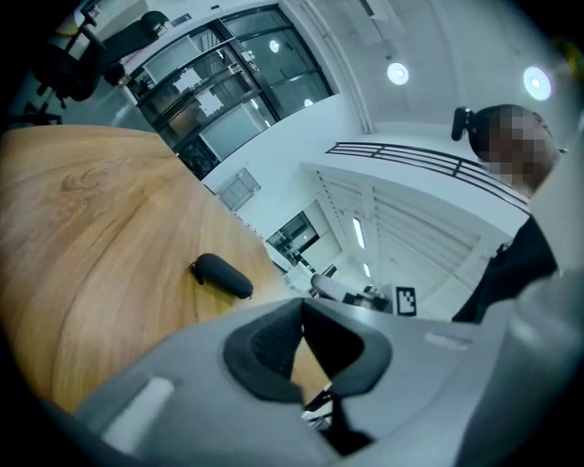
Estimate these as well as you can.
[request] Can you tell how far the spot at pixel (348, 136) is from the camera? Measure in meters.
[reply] 3.28 metres.
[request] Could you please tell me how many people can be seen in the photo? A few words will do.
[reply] One person
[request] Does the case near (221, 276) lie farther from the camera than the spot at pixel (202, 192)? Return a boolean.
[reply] False
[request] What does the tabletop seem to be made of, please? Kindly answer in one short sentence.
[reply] It seems to be made of wood.
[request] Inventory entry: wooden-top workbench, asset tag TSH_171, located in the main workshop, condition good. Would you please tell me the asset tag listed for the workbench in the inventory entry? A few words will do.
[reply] Asset tag TSH_171
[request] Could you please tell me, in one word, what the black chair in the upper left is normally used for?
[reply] Sitting
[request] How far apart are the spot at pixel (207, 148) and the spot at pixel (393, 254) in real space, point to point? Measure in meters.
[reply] 4.79 metres.
